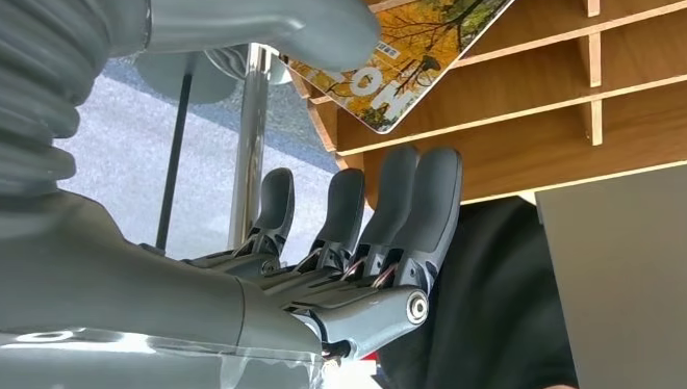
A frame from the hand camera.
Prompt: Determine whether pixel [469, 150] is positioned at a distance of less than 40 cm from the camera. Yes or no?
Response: Yes.

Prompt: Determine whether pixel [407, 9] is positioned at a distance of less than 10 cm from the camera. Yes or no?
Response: No.

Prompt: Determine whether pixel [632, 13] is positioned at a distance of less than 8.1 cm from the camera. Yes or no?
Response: No.

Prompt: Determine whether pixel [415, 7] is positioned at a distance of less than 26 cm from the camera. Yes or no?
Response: Yes.

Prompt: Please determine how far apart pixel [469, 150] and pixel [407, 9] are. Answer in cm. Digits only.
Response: 8.4

